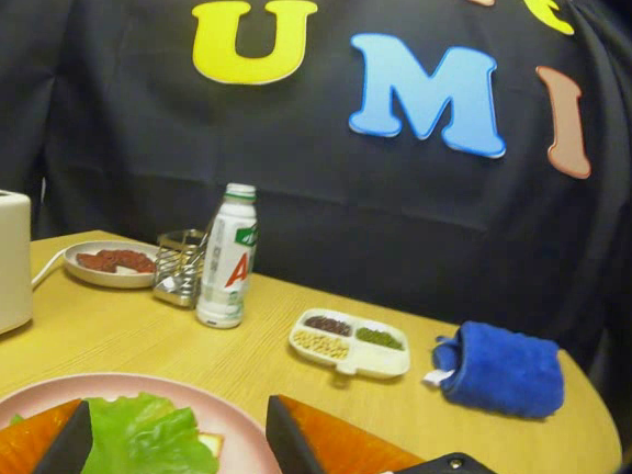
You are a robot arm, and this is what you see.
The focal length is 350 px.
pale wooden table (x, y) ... (117,338)
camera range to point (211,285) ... 15.2 inches
